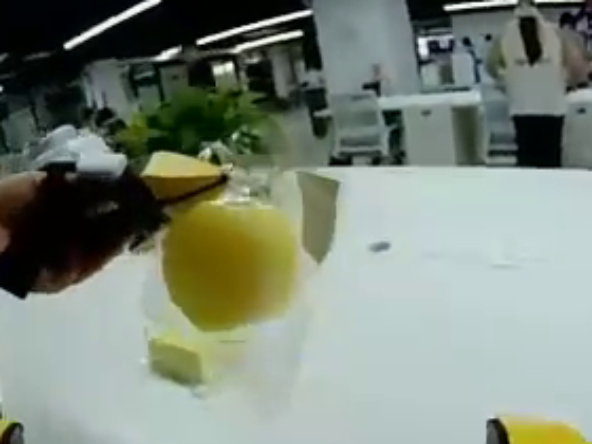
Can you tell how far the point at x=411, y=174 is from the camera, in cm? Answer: roughly 117.7 cm
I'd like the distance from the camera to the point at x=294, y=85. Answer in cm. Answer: roughly 540.8 cm
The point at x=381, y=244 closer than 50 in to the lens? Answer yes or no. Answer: yes
